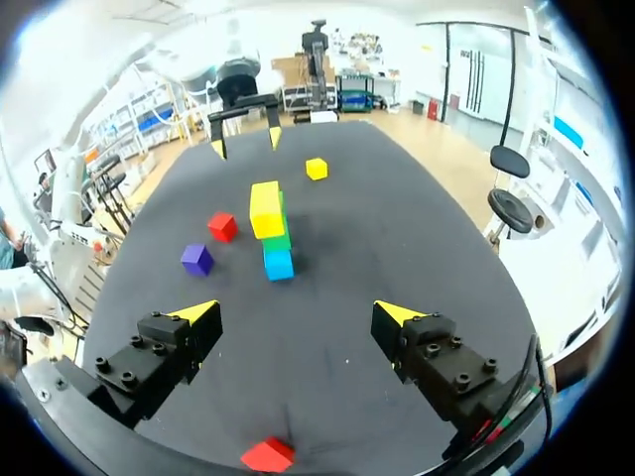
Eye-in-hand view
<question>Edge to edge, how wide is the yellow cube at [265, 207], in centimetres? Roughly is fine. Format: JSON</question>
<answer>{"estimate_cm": 3}</answer>
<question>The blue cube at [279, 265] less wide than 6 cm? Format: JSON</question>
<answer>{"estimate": true}</answer>
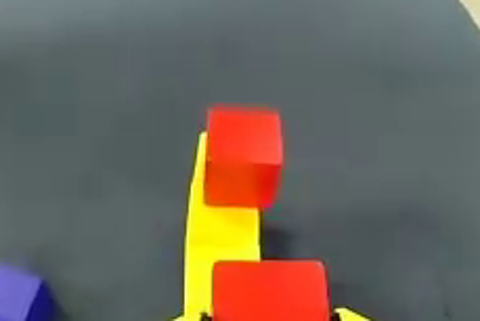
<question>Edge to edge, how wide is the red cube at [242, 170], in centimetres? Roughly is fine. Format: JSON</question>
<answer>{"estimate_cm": 3}</answer>
